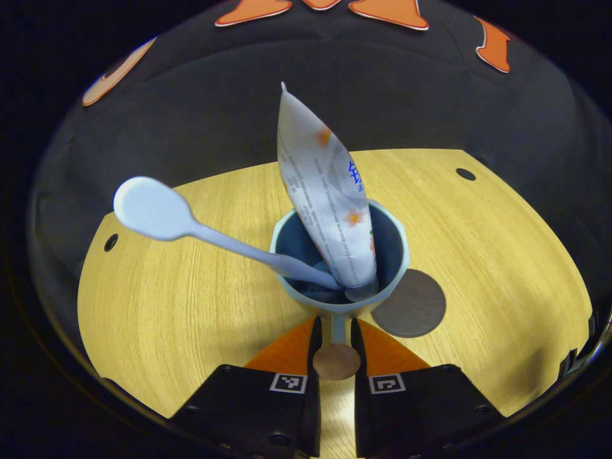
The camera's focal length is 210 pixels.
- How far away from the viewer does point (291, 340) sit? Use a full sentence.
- The range from the camera to point (291, 340) is 10.3 centimeters.
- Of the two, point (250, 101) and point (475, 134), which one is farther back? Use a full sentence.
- Between point (475, 134) and point (250, 101), the one that lies farther from the camera is point (475, 134).
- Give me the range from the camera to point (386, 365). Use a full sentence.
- Judging by eye, point (386, 365) is 6.8 centimeters from the camera.
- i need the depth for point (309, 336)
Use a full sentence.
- Measured from the camera, point (309, 336) is 10.7 centimeters away.
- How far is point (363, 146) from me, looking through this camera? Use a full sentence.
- Point (363, 146) is at a depth of 42.7 centimeters.
